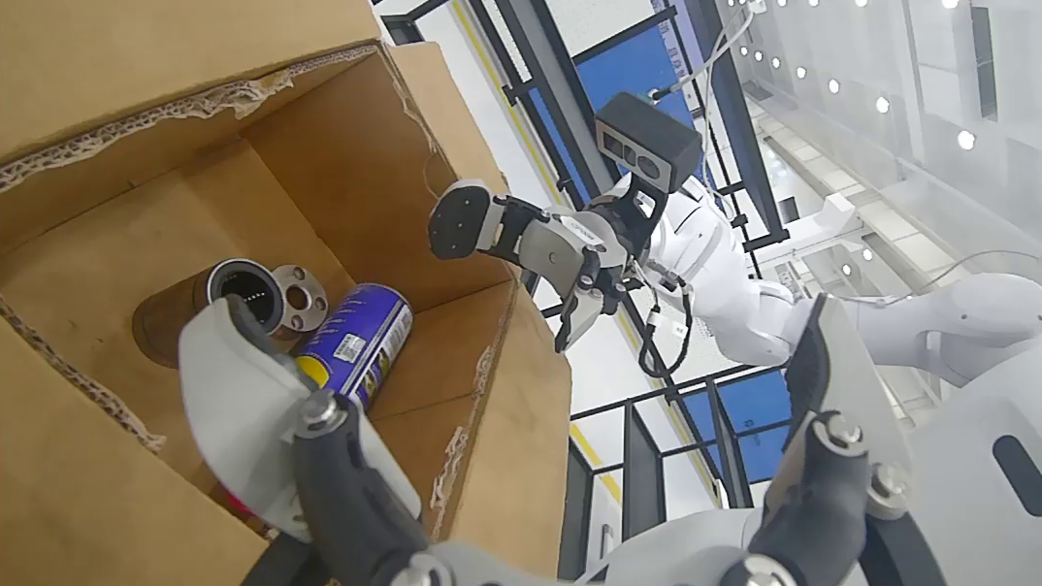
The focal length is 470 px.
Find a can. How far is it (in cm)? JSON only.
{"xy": [351, 351], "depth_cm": 33.0}
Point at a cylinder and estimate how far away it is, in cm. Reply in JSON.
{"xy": [162, 315], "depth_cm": 24.9}
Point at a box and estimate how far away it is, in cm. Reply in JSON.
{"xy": [205, 95], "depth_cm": 18.6}
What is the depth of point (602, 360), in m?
3.047
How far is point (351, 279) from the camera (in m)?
0.428
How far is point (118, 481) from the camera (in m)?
0.118
